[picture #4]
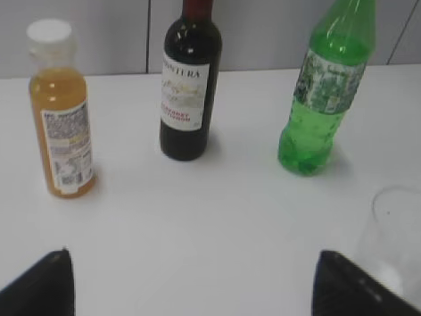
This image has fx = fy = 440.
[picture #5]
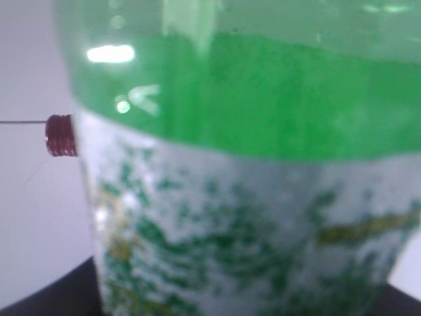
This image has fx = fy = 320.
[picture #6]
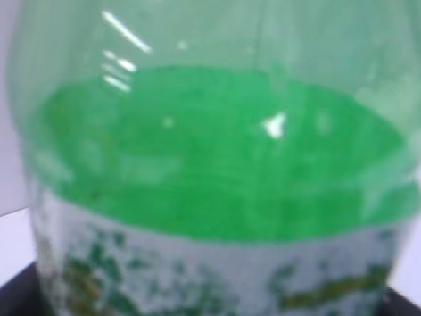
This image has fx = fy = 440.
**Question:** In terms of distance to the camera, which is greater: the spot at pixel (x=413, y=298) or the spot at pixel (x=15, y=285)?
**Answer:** The spot at pixel (x=413, y=298)

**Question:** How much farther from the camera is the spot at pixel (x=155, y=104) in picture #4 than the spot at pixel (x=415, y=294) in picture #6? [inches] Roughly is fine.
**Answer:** 14 in

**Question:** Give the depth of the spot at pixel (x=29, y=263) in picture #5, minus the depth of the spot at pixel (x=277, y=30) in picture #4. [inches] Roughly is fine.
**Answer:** -11 in

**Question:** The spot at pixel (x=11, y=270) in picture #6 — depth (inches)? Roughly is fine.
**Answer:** About 9 in

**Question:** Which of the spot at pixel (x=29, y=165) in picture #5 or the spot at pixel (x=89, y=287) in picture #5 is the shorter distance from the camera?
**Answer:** The spot at pixel (x=89, y=287) in picture #5

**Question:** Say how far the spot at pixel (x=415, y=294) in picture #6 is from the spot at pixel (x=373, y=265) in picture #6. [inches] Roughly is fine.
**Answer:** About 1 in

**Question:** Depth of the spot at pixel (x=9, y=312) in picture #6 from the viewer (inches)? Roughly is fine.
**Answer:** About 3 in

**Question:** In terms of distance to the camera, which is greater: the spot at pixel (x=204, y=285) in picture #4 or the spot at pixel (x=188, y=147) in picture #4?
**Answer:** The spot at pixel (x=188, y=147) in picture #4

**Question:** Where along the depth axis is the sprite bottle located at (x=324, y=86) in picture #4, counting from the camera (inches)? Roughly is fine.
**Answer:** About 17 in

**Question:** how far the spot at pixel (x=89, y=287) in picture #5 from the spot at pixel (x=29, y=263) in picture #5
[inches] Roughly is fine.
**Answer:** About 15 in

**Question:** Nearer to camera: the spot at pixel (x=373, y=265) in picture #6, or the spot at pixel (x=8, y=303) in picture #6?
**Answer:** The spot at pixel (x=8, y=303) in picture #6

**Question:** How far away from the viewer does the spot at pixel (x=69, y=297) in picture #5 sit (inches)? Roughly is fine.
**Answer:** About 3 in

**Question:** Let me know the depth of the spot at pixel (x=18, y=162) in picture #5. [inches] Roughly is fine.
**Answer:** About 15 in

